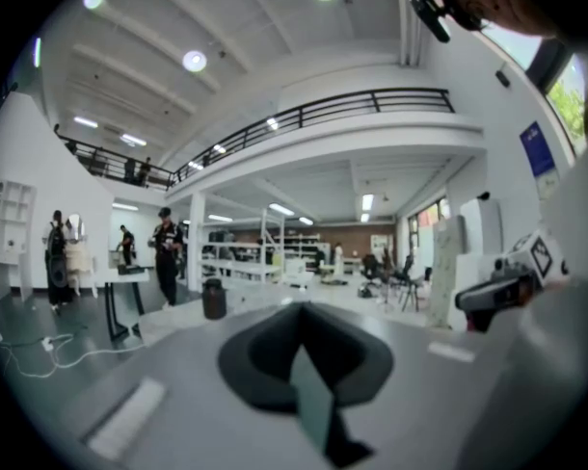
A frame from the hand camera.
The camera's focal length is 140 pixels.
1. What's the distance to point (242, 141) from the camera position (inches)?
Approximately 109.1 inches.
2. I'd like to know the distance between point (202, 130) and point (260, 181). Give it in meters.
Approximately 3.284 meters.
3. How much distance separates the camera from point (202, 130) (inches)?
I'd estimate 145.0 inches.
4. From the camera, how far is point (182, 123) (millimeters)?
Roughly 4228 millimeters from the viewpoint.
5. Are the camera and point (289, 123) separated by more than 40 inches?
yes
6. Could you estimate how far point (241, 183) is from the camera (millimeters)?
About 3303 millimeters.
